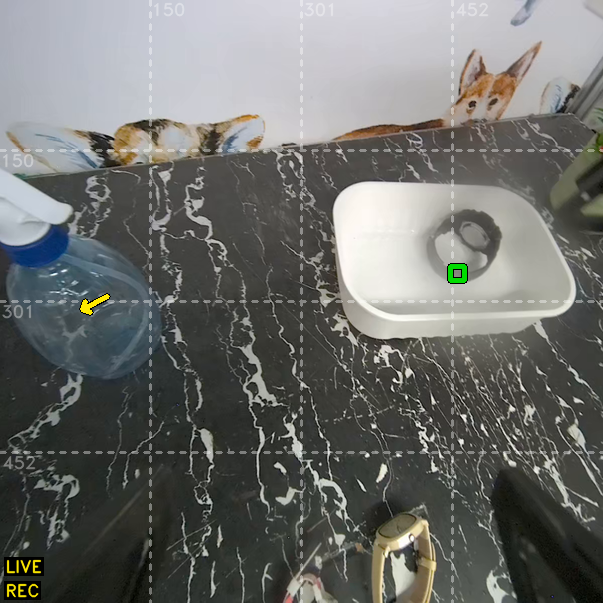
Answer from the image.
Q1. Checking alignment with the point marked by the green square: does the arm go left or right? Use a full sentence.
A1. Aligning the TCP with the point marked by the green square requires a shift to the right.

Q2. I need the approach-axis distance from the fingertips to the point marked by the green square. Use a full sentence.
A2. Counting only the direction the gripper points, the point marked by the green square is ahead of the jaw tips by 11.4 in.

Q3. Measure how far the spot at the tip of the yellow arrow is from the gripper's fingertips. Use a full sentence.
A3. Right now, the spot at the tip of the yellow arrow is 8.6 in from the gripper tips.

